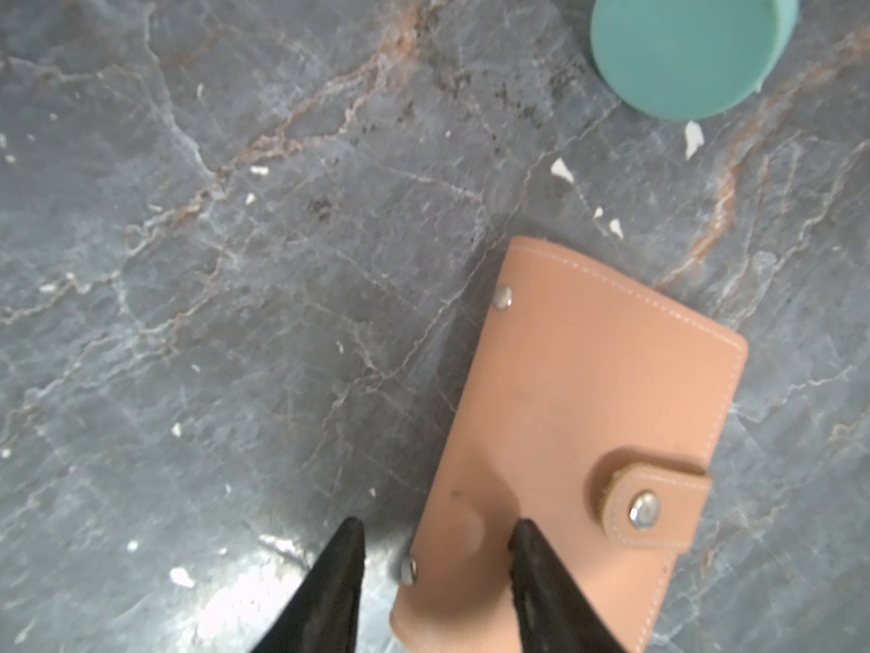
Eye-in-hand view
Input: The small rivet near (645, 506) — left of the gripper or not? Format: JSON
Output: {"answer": false}
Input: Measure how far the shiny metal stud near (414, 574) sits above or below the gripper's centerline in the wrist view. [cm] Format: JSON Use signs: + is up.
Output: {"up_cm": -1.1}
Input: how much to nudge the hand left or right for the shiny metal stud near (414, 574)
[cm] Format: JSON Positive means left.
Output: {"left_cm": 0.6}
